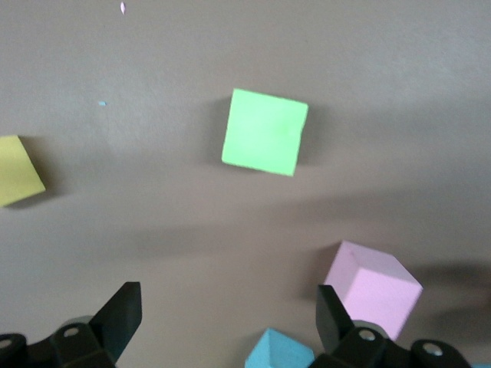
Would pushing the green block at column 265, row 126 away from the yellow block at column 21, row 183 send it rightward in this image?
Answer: Yes
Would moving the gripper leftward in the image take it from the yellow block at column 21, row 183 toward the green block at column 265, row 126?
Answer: No
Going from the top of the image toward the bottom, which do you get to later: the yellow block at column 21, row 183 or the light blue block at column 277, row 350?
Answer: The light blue block
